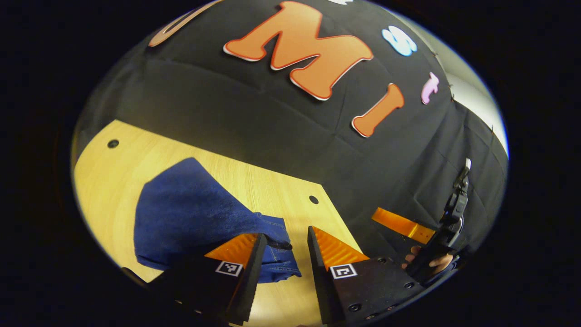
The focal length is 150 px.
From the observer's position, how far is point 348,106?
46.7 centimetres

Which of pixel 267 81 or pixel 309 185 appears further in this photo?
pixel 309 185

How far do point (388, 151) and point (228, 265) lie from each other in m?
0.916

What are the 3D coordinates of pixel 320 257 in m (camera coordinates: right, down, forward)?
(0.022, 0.073, 0.083)

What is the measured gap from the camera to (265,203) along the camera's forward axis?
0.518 meters

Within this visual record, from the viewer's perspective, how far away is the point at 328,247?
97 mm

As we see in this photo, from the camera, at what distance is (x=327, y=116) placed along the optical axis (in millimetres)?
493

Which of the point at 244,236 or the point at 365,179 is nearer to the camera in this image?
the point at 244,236

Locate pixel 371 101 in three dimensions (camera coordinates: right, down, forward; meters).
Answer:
(0.322, -0.288, 0.453)

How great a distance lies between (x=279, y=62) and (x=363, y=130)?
468 millimetres

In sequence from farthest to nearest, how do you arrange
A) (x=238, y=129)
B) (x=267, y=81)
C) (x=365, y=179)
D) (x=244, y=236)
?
(x=365, y=179)
(x=238, y=129)
(x=267, y=81)
(x=244, y=236)

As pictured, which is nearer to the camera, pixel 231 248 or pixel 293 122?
pixel 231 248

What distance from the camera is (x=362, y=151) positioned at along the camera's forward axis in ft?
2.264

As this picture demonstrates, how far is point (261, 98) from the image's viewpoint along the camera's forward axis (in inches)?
15.83

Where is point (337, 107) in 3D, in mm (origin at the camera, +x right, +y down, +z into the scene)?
(174, -241, 467)

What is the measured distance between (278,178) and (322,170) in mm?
243

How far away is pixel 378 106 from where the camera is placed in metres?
0.470

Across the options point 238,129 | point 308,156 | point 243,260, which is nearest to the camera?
point 243,260

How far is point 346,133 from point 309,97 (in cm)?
25.2

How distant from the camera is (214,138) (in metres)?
0.488

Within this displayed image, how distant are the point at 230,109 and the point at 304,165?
0.450 meters

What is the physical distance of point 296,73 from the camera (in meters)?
0.345

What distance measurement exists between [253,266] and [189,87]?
20.00 inches
